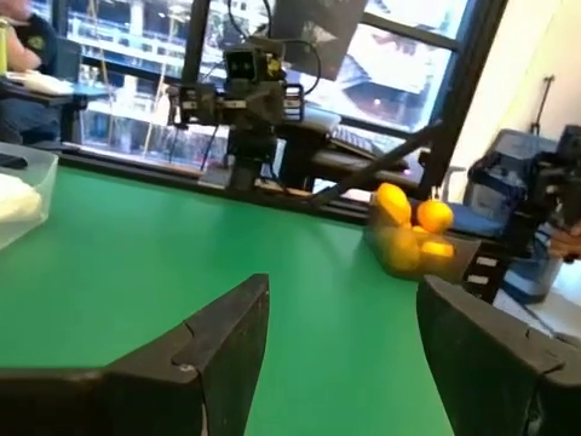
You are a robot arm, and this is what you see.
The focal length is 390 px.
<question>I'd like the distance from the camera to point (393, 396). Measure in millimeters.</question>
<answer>346 millimeters.</answer>
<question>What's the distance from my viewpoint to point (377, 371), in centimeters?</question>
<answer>37.4 centimeters.</answer>
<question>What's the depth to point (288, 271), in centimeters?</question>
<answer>53.0 centimeters.</answer>
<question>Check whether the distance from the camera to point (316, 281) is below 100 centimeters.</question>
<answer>Yes.</answer>
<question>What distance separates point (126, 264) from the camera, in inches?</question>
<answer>17.9 inches.</answer>
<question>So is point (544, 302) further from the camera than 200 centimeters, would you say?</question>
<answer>Yes.</answer>
